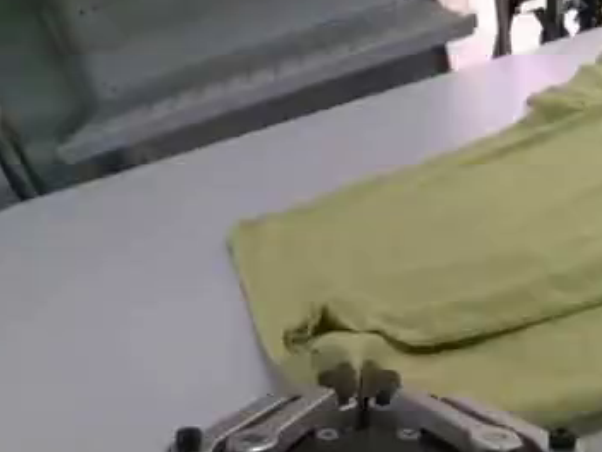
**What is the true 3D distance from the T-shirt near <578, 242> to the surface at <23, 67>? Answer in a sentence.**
The vector from the T-shirt near <578, 242> to the surface at <23, 67> has a length of 118.6 cm.

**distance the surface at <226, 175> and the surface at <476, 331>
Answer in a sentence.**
The real-world distance between the surface at <226, 175> and the surface at <476, 331> is approximately 35.9 cm.

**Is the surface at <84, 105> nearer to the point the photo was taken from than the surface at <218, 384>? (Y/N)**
N

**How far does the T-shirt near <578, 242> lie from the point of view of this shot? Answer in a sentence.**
From the viewpoint of this photo, the T-shirt near <578, 242> is 31.5 cm away.

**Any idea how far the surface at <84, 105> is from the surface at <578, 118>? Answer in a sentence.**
Measured in 3D, the distance from the surface at <84, 105> to the surface at <578, 118> is 127.9 cm.

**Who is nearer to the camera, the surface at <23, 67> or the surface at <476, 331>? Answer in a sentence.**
Comparing the surface at <23, 67> and the surface at <476, 331>, the smaller distance from the camera belongs to the surface at <476, 331>.

